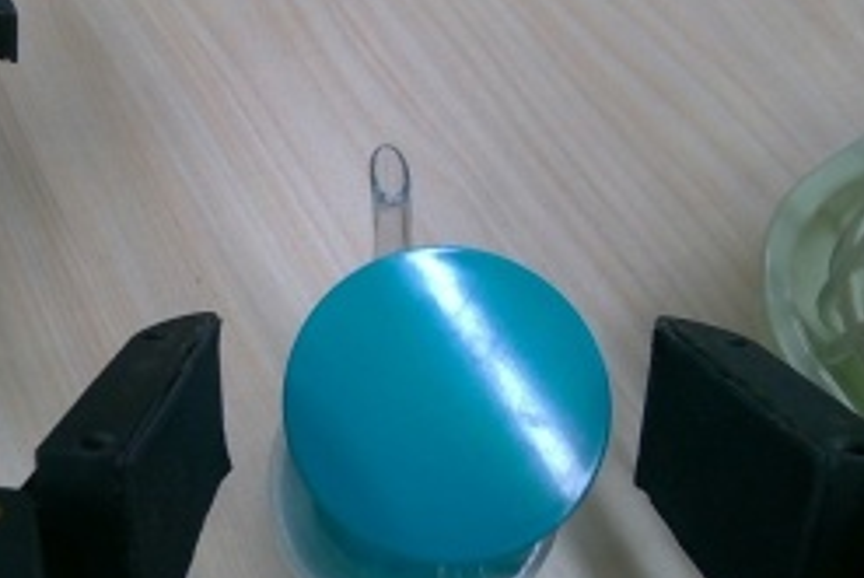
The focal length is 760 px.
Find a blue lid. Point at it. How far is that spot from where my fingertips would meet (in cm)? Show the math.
Where the fingertips would meet: pixel (422, 359), depth: about 11.2 cm
Blue lid: pixel (449, 383), depth: about 9.9 cm
Ahead = object depth - fingertip depth = 9.9 - 11.2 = -1.3 cm
Right of the fingertips: about 0.3 cm
Down from the fingertips: about 0.2 cm
Straight-line distance = sqrt(ahead^2 + right^2 + down^2) = sqrt((-1.3)^2 + 0.3^2 + 0.2^2) = 1.3 cm
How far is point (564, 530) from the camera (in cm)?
20.7
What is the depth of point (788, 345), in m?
0.174
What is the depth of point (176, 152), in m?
0.246
